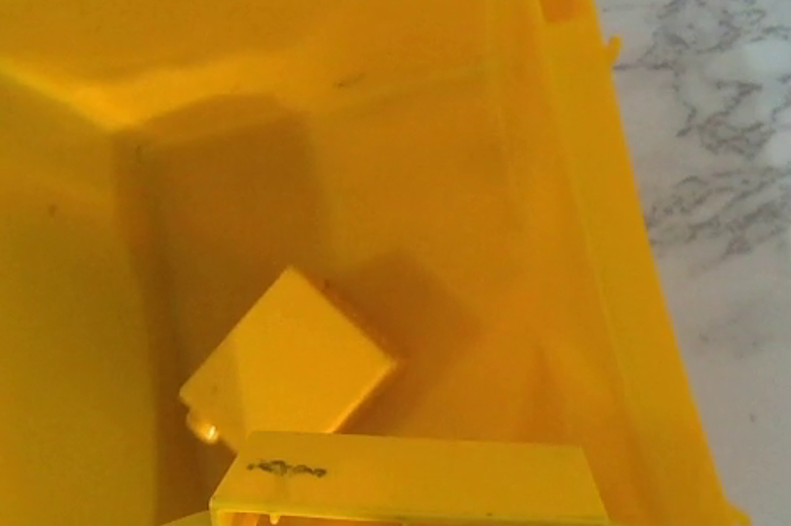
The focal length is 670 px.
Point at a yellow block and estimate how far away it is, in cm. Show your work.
Pixel: (297, 367)
Endpoints: (228, 444), (345, 314)
Apparent span = sqrt((345 - 228)^2 + (444 - 314)^2) = 175 px
True span ≈ 3.9 cm
Depth = focal length * true span / apparent span = 670 * 3.9 / 175 = 14.9 cm
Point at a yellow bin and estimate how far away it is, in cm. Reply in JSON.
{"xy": [148, 109], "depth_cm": 16.3}
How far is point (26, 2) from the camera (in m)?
0.115
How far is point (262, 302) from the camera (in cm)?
14.7
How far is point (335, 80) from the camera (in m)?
0.171
